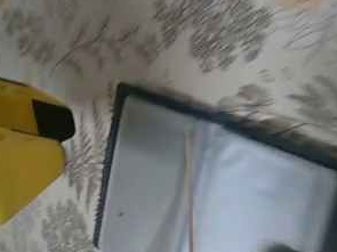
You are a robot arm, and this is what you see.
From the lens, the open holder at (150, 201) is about 243 mm away.
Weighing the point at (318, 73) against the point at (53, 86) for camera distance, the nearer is the point at (318, 73).
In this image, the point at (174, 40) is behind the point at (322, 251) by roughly 80 mm.
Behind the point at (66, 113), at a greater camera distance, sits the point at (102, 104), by 43 mm.
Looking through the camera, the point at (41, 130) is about 240 mm away.
